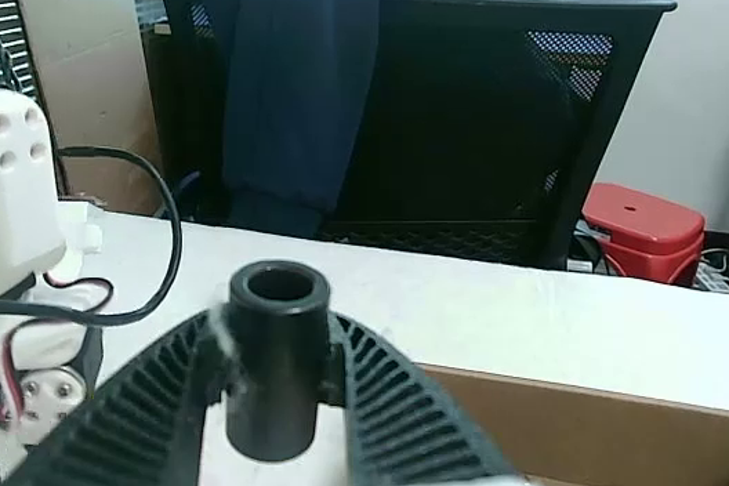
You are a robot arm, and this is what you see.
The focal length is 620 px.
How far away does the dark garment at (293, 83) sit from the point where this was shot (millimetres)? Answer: 611 millimetres
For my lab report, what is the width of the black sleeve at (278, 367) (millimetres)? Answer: 20 millimetres
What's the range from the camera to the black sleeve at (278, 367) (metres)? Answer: 0.12 metres
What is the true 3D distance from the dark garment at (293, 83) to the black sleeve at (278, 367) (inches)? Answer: 20 inches
